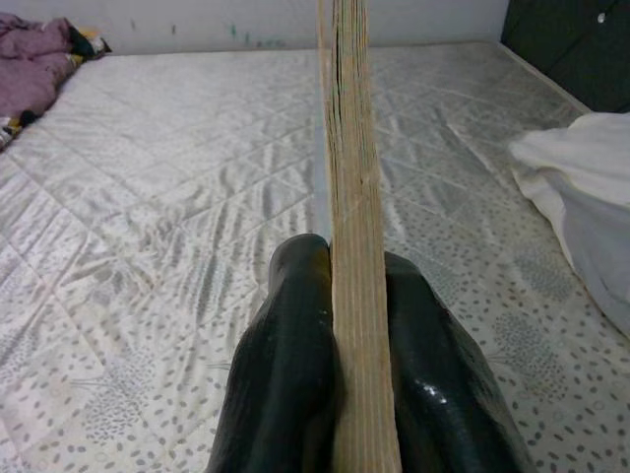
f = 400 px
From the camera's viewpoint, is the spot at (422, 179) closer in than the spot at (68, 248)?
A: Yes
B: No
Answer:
B: No
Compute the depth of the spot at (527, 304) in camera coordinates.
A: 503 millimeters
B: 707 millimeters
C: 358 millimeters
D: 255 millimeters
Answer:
A: 503 millimeters
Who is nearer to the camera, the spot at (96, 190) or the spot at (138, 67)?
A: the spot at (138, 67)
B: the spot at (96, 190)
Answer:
B: the spot at (96, 190)
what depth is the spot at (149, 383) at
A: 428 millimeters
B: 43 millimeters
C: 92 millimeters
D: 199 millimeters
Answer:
A: 428 millimeters
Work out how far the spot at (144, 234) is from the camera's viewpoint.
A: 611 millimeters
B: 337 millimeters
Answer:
A: 611 millimeters
